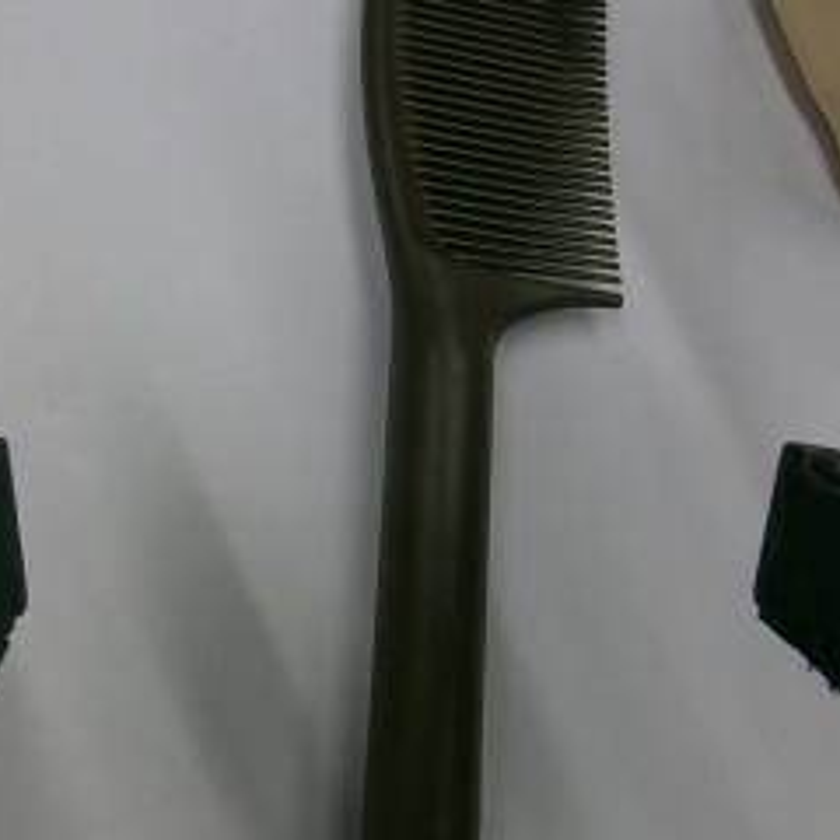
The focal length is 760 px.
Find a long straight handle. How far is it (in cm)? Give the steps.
Location: (421, 806)
Endpoints: (379, 578), (484, 582)
Size in pixels = √((484 - 379)² + (582 - 578)²) = 105 px
Physical size ≈ 1.7 cm
Depth = focal length × physical size / size in pixels = 760 × 1.7 / 105 = 12.3 cm
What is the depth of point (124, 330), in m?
0.141
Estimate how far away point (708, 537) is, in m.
0.147
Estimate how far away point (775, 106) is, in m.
0.162
